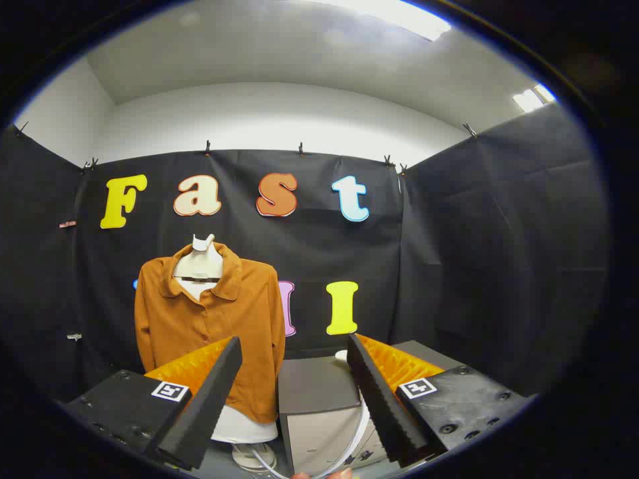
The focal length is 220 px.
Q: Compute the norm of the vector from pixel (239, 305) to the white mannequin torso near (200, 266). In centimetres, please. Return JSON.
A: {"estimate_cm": 15.9}
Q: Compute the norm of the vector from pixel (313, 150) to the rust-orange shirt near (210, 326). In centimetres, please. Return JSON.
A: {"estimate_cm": 113.7}
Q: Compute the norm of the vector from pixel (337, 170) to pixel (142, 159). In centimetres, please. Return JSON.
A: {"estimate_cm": 111.8}
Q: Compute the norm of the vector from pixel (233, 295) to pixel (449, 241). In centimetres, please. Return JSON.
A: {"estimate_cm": 97.4}
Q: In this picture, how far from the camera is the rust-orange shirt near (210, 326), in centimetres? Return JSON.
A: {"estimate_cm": 46.6}
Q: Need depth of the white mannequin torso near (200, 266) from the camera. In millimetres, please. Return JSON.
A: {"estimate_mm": 513}
